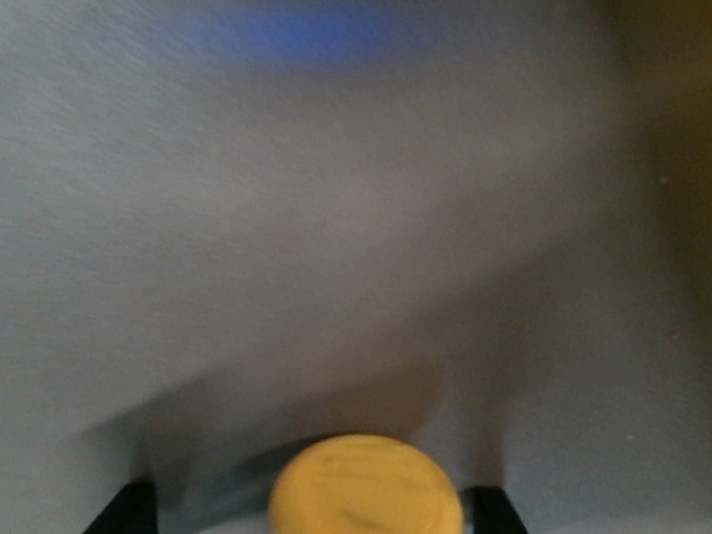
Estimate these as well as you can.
### Estimate, in the real 3D scene, the distance from pixel [551, 373] to the orange cap at [366, 516]. Report lengths in centimetres.
I'd say 5.0 cm.

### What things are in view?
A round yellow object, two dark gripper tips, a grey surface with shadows and a blue patch, and a brown area are in view.

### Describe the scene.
A round yellow object sits at the bottom edge, between two dark gripper tips. Behind it is a smooth grey surface with soft shadows and a blurry blue patch near the top. The right edge of the view is a dark brown area.

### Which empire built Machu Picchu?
The Inca Empire

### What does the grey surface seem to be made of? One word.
Metal

